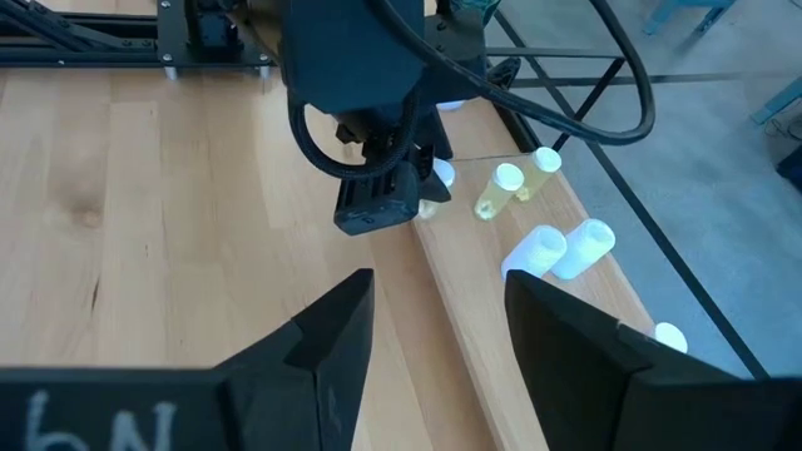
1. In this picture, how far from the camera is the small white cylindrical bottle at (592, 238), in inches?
13.7 in
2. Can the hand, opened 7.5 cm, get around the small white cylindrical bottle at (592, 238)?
yes
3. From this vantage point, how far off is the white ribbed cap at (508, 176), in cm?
36.5 cm
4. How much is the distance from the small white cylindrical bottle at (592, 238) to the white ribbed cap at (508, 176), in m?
0.089 m
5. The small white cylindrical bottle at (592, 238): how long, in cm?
6.5 cm
